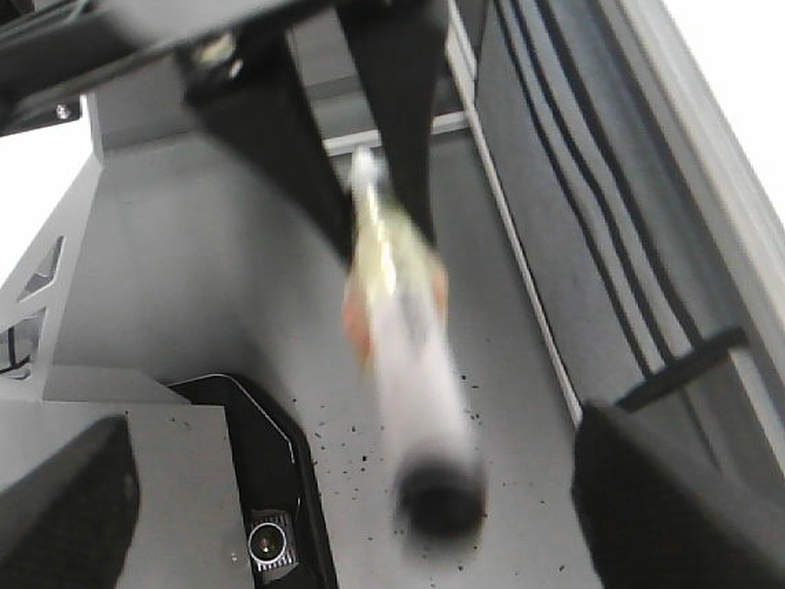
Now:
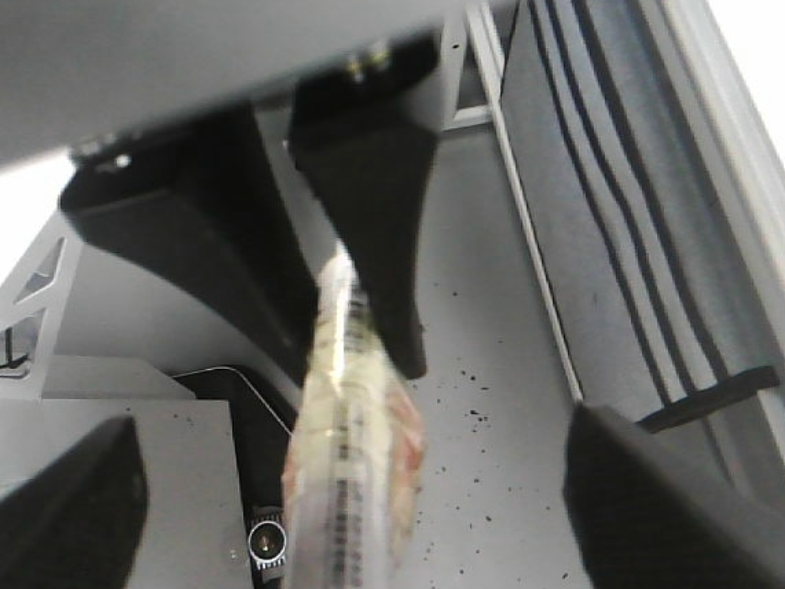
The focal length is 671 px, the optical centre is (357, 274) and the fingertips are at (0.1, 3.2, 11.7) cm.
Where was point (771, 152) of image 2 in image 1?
[721, 117]
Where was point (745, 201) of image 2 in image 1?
[704, 169]
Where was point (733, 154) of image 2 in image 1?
[688, 124]
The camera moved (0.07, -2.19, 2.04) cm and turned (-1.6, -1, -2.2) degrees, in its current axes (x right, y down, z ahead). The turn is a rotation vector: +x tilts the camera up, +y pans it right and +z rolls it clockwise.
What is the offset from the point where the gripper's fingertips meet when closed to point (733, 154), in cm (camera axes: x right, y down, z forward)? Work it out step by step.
Match in image 1: (688, 124)
Lens distortion: small
With the camera's turn undone = (688, 124) rotated by (1.6, 1, 2.2) degrees = (711, 116)
Shift in y = 116 - 154 = -38 px
Pixels from centre = 116 - 274 = -158 px
Depth = (focal length * move down - pixels from centre * move ahead) / shift = (671 * (-2.19) - (-158) * 2.04) / (-38) = (-1469.49 - (-322.32)) / (-38) = -1147.17 / (-38) = 30.2 cm
Right of the camera: about 16.7 cm
Down from the camera: about -5.3 cm
From the fingertips = (right, down, depth) - fingertips = (16.7, -5.3, 30.2) - (0.1, 3.2, 11.7) = (16.6, -8.5, 18.5) cm
Between the fingers? no
